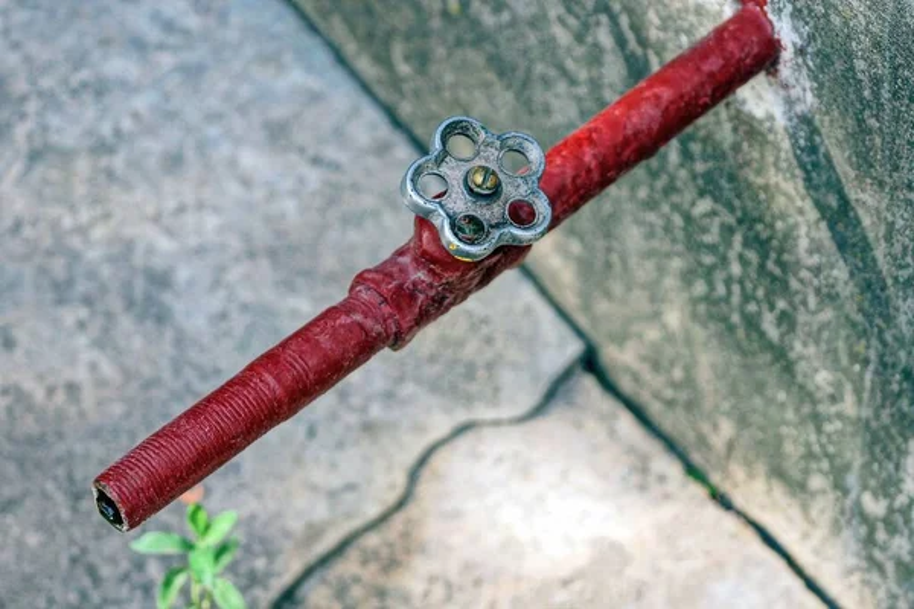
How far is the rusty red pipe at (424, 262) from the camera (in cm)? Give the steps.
Opposite edges: (98, 503), (772, 22)
True span ≈ 33.7 cm
Apparent span = √((772 − 98)² + (503 − 22)²) = 828 px
Focal length ≈ 2220 px
Depth = focal length × true span / apparent span = 2220 × 33.7 / 828 = 90.4 cm
